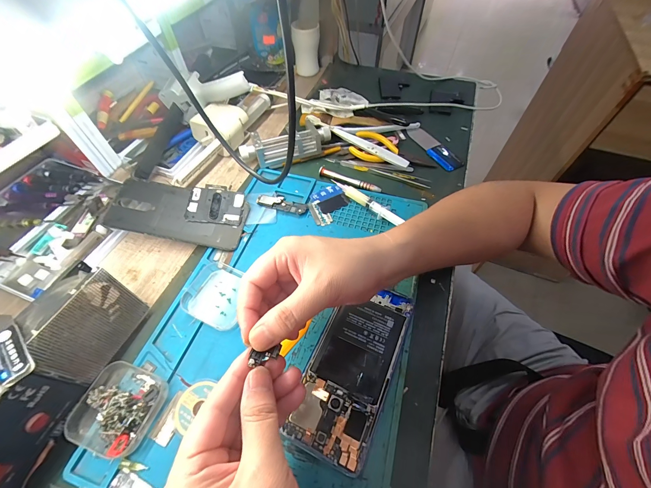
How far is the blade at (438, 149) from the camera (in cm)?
45.4
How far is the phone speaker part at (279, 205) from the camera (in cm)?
38.1
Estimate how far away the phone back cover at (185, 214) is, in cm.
35.9
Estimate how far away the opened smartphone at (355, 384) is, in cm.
26.9
